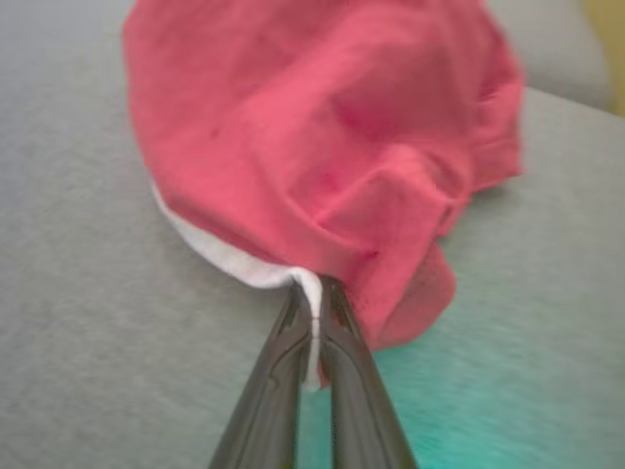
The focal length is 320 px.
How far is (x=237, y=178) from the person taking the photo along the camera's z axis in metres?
0.106

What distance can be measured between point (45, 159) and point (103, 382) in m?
0.121

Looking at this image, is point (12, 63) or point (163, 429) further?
point (12, 63)

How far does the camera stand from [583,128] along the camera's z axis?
0.717 ft

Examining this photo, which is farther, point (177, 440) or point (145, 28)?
point (145, 28)

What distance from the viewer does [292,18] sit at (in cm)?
11.4

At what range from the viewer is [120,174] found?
0.150m

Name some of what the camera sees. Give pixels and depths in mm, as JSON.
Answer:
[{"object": "garment", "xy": [318, 129], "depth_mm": 101}]

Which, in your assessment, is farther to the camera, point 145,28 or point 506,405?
point 145,28

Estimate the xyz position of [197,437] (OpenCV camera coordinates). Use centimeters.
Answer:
(-3.3, 5.8, 8.7)

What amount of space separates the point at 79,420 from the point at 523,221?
185mm

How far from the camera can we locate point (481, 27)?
0.132 m

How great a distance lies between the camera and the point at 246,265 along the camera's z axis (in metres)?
0.108

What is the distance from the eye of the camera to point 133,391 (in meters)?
0.094

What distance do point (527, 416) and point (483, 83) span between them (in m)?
0.128

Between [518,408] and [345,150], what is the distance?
9.8 centimetres

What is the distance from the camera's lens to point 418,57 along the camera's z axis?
0.360 ft

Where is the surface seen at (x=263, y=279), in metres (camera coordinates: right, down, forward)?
(-0.016, 0.015, 0.104)
